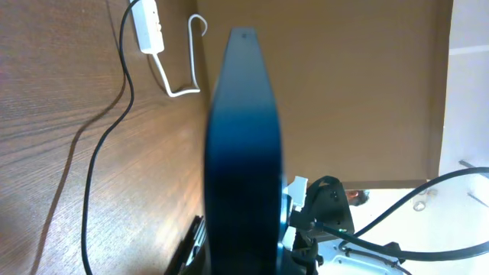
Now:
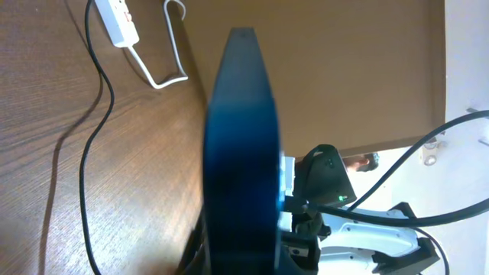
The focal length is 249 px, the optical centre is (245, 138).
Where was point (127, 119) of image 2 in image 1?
[140, 121]
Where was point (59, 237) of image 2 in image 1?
[63, 226]
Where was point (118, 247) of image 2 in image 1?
[113, 246]
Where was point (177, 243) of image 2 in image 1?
[166, 251]
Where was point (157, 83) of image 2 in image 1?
[172, 92]
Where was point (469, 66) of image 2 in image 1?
[465, 120]
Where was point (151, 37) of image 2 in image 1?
[173, 48]
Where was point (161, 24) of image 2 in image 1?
[184, 37]
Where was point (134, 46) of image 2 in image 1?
[158, 54]
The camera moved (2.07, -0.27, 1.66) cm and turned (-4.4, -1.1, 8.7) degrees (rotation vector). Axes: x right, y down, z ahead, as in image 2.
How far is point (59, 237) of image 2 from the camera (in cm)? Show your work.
In image 1: (63, 226)
Lens distortion: small
Without the rotation = (63, 226) rotated by (4.4, 1.1, -8.7) degrees = (88, 229)
Shift in x = 88 − 59 = 29 px
Pixels from centre = 88 − 245 = -157 px
Depth = (focal length × move right − pixels from centre × move ahead) / shift = (249 × 2.07 − (-157) × 1.66) / 29 = (515.43 − (-260.62)) / 29 = 776.05 / 29 = 26.8 cm
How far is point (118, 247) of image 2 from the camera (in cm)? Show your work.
In image 1: (113, 246)
Lens distortion: small
Without the rotation = (113, 246) rotated by (4.4, 1.1, -8.7) degrees = (139, 241)
Shift in x = 139 − 118 = 21 px
Pixels from centre = 139 − 245 = -106 px
Depth = (focal length × move right − pixels from centre × move ahead) / shift = (249 × 2.07 − (-106) × 1.66) / 21 = (515.43 − (-175.96)) / 21 = 691.39 / 21 = 32.9 cm
